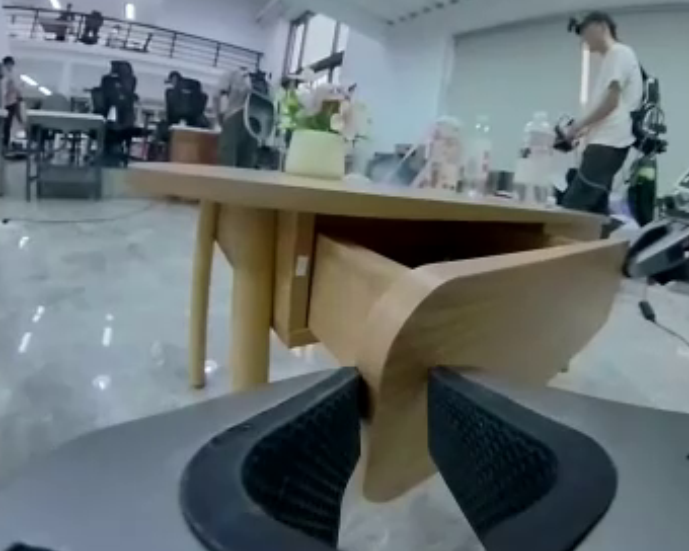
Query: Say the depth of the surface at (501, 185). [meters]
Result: ~3.117 meters.
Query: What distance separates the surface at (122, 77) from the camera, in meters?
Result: ~2.664 meters.
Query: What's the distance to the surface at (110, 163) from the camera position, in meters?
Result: ~2.828 meters.
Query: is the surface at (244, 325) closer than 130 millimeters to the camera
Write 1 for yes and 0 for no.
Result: 0
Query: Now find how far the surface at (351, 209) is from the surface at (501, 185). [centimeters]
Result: ~356.4 centimeters.
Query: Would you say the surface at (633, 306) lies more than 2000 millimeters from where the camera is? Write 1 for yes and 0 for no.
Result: 0
